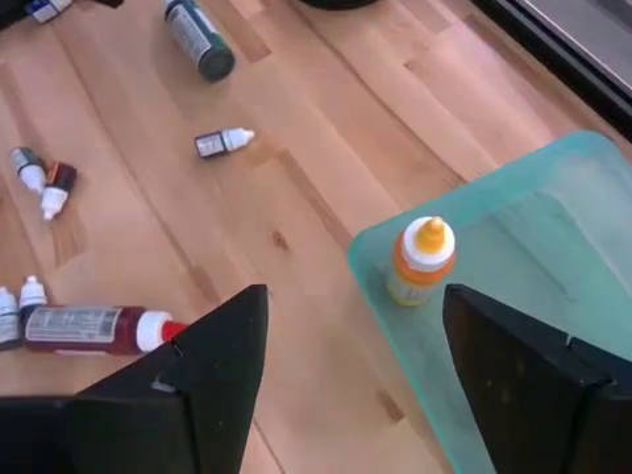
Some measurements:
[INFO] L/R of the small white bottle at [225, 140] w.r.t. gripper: left
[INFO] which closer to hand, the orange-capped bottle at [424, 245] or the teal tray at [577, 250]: orange-capped bottle
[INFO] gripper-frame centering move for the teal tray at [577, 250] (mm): right: 177 / down: 66
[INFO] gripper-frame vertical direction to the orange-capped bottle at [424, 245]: down
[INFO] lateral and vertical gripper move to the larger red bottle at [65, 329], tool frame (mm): left: 190 / down: 107
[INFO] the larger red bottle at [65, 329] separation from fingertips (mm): 267
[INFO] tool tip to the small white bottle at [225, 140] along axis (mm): 266
